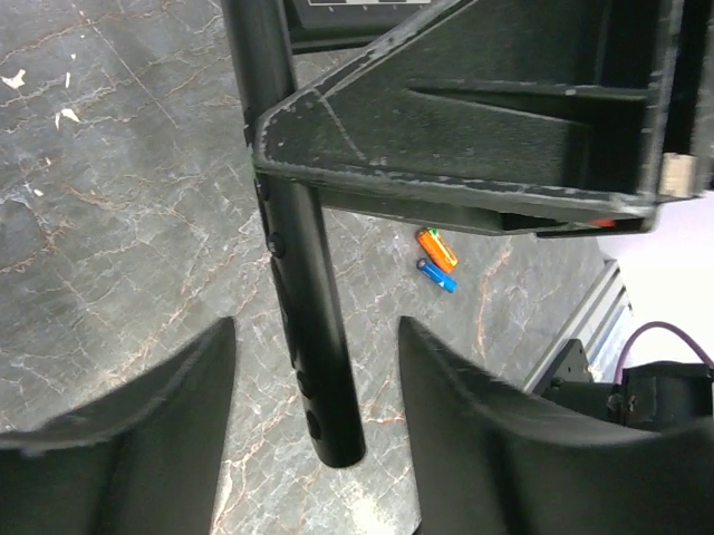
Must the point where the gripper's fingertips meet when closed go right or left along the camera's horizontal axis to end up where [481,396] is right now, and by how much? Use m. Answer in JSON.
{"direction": "right", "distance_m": 0.035}

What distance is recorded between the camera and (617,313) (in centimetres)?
69.0

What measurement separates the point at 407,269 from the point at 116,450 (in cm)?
33.2

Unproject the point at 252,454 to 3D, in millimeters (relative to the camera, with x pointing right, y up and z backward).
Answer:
(-59, -105, -265)

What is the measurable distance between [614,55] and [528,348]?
16.97 inches

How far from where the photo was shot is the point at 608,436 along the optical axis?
6.6 cm

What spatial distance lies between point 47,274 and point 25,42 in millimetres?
108

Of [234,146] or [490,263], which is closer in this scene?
[234,146]

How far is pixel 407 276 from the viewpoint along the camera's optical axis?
38.2cm

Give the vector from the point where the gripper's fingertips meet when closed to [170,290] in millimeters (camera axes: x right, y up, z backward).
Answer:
(-84, 7, -95)

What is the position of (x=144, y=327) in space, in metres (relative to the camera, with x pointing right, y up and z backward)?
(-0.106, -0.030, -0.232)

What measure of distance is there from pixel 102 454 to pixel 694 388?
0.466 m

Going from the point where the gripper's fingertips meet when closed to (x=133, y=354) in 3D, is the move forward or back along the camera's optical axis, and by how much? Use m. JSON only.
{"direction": "forward", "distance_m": 0.078}

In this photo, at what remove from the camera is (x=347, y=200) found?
0.141 meters

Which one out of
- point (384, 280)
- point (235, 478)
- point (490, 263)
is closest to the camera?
point (235, 478)

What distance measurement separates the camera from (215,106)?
0.279 meters

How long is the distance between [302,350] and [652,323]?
0.724 metres

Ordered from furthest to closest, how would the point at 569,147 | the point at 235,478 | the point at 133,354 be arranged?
the point at 235,478, the point at 133,354, the point at 569,147

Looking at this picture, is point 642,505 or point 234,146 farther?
point 234,146

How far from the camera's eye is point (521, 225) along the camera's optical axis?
0.490 feet

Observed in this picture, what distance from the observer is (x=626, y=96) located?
10.2cm

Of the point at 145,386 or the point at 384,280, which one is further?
the point at 384,280

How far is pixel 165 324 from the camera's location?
0.788ft

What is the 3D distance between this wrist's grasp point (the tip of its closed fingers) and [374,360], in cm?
20.2

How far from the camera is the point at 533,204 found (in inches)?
4.09

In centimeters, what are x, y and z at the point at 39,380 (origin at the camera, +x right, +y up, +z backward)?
(-13.7, -4.9, -19.7)

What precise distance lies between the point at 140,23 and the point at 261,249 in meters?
0.140
